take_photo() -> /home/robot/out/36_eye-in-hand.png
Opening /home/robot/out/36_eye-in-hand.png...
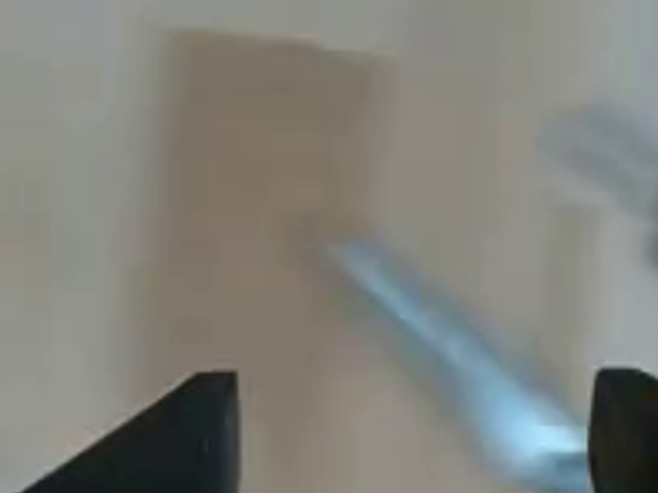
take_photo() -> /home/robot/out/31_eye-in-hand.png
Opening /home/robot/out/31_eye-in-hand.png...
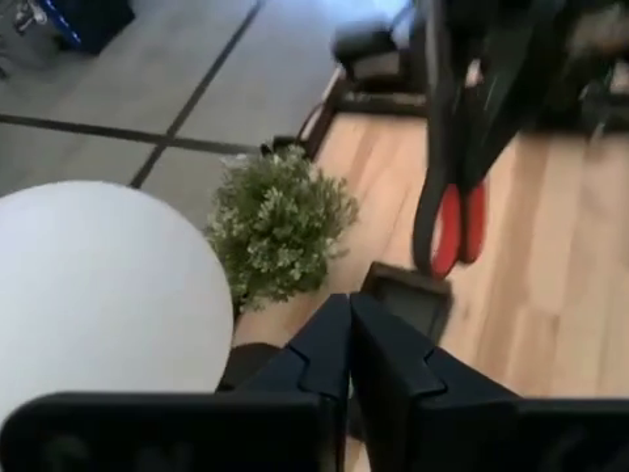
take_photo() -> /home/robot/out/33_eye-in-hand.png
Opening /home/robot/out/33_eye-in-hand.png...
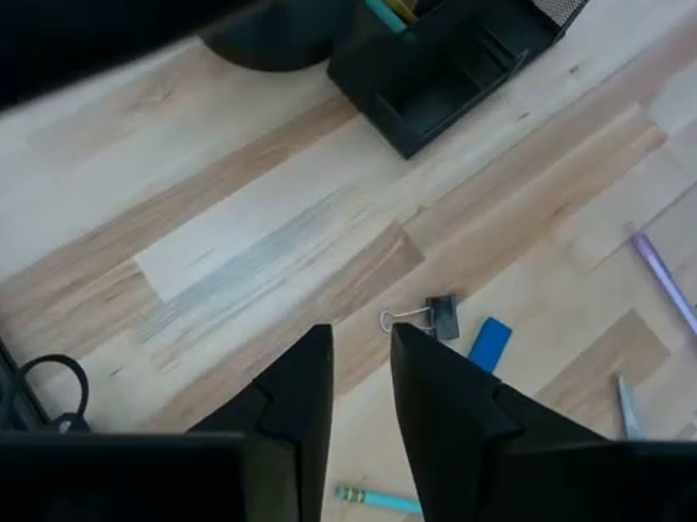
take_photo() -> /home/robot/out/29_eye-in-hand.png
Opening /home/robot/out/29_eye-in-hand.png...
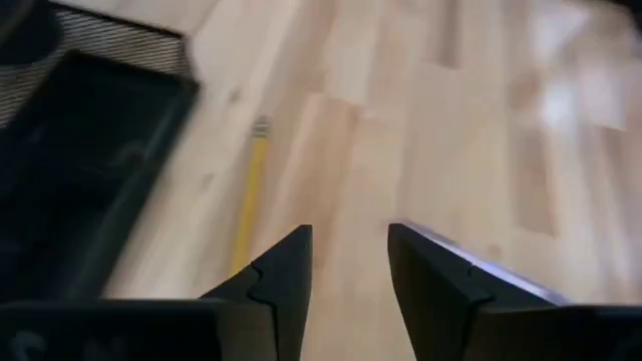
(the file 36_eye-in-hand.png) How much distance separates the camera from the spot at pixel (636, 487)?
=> It's about 3.7in away.
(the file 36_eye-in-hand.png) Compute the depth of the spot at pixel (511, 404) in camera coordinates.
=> About 9.7in from the camera.
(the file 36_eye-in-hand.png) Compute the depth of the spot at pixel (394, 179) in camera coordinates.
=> Somewhere near 9.0in.
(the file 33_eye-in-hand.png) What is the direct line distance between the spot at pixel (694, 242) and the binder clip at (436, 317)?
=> It's about 9.8in.
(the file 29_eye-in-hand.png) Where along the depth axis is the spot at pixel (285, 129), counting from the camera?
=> About 10.1in.
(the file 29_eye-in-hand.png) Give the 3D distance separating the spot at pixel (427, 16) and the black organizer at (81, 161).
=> roughly 13.9in
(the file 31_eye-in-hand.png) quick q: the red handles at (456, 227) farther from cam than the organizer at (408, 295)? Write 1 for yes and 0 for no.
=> 0
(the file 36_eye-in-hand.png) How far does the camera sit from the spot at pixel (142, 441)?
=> It's 3.4in away.
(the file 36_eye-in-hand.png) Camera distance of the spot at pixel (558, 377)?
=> It's about 9.8in away.
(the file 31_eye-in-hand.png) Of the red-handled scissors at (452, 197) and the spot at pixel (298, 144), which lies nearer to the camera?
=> Pretty sure it's the red-handled scissors at (452, 197).
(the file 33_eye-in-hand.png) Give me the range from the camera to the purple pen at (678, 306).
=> The depth is 15.9in.
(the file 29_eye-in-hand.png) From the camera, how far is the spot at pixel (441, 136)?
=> The spot at pixel (441, 136) sits about 11.1in away.
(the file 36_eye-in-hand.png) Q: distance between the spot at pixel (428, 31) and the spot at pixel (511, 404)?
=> About 3.4in.
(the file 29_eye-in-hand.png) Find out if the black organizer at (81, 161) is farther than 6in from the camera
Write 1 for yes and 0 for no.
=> 1
